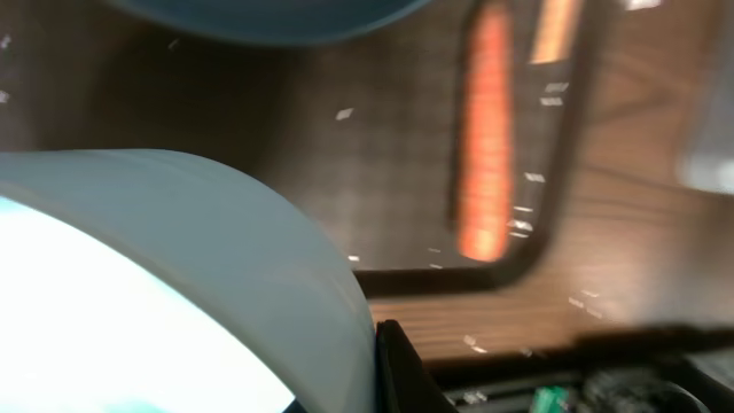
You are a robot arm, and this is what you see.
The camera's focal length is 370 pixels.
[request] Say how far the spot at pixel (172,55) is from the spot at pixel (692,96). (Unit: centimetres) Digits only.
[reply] 33.4
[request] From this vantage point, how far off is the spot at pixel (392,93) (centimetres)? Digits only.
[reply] 19.0
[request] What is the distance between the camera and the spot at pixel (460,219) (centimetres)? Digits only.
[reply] 20.9
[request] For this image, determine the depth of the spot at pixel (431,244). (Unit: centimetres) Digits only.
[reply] 22.2
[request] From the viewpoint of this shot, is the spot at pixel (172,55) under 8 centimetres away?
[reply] No.
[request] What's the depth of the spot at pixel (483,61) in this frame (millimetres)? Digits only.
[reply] 187
